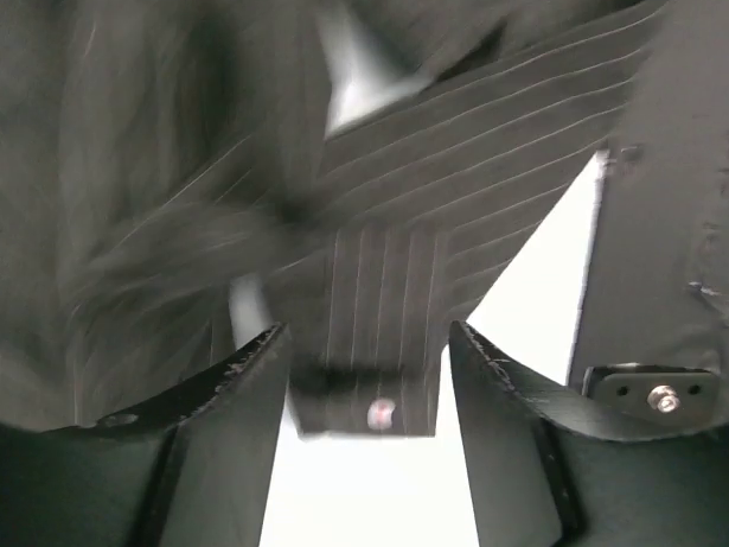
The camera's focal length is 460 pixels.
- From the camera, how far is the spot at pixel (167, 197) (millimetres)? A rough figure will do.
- 192 mm
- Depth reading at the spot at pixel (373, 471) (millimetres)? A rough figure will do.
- 257 mm
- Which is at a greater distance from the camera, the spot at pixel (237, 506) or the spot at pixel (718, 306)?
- the spot at pixel (718, 306)
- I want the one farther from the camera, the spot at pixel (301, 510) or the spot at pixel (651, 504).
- the spot at pixel (301, 510)
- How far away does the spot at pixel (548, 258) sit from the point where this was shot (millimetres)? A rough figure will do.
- 225 mm
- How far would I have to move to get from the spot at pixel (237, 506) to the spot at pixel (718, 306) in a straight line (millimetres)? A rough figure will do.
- 250 mm
